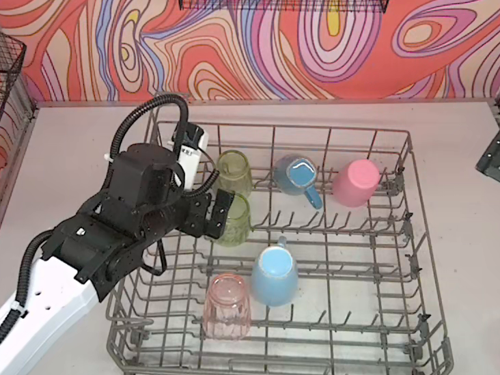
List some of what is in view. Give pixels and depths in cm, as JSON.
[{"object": "clear pink glass cup", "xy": [227, 302], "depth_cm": 78.4}, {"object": "blue floral ceramic mug", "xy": [293, 175], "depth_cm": 89.8}]
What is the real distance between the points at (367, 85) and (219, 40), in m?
0.390
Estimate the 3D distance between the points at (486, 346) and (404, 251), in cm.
20.8
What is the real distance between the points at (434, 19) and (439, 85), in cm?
20.2
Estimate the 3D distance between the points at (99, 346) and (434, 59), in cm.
95.8
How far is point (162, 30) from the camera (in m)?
1.124
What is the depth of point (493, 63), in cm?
121.3
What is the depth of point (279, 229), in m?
0.957
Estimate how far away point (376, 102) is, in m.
1.273
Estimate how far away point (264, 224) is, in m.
0.942
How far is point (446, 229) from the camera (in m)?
0.998
